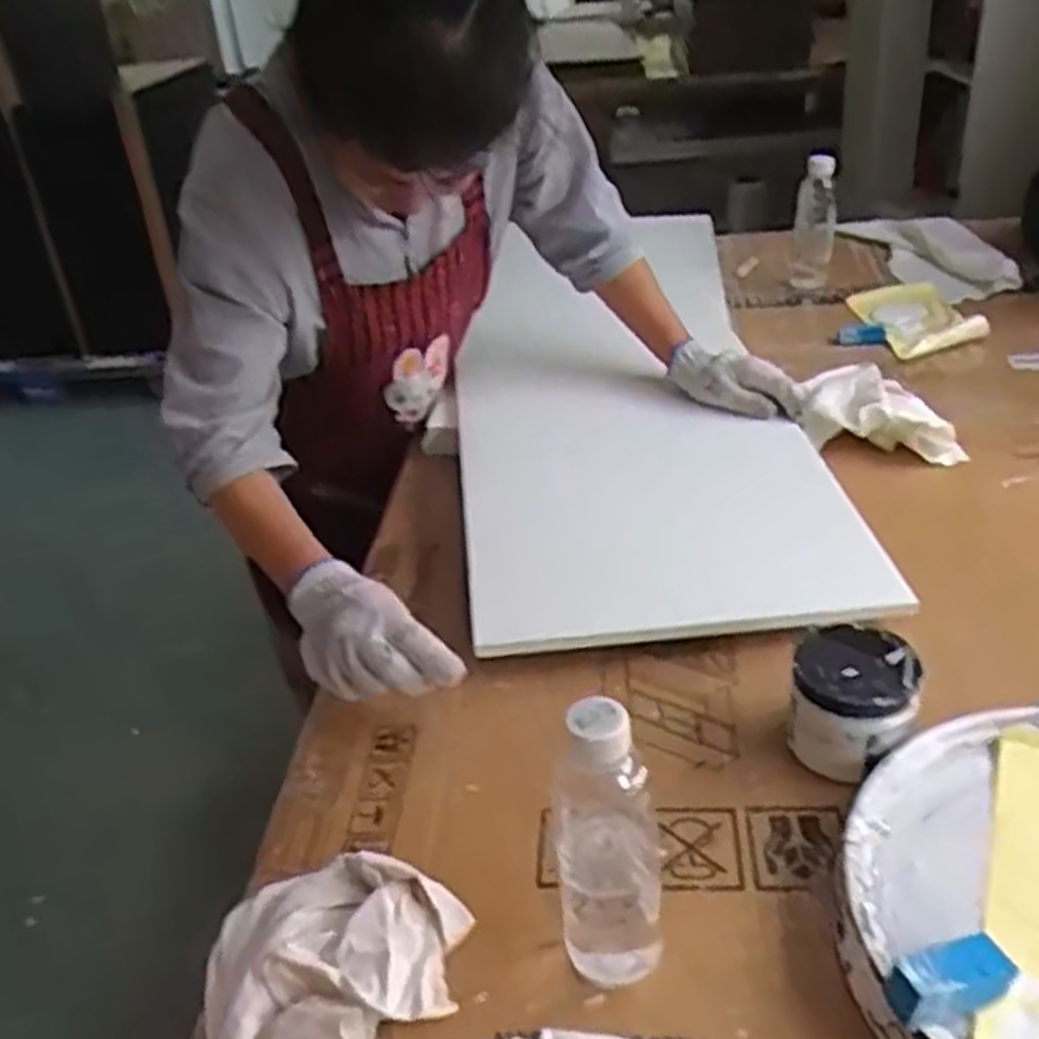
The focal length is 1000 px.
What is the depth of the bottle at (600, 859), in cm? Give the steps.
Endpoints: (589, 696), (619, 987)
True size ≈ 16.0 cm
Size in the image = sqrt((619 - 589)^2 + (987 - 696)^2) = 293 px
Depth = focal length * true size / size in the image = 1000 * 16.0 / 293 = 54.6 cm
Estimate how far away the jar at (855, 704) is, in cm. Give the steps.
Endpoints: (855, 625), (855, 783)
True size ≈ 10.9 cm
Size in the image = 783 - 625 = 158 px
Depth = focal length * true size / size in the image = 1000 * 10.9 / 158 = 69.0 cm
